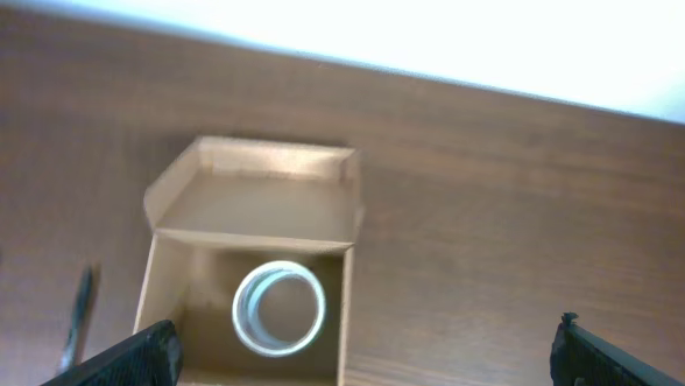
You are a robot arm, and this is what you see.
How far must the end effector move forward until its tips are level with the cardboard box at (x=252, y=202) (cm)? 30.0cm
Does the cardboard box lie left or right of the jaws? left
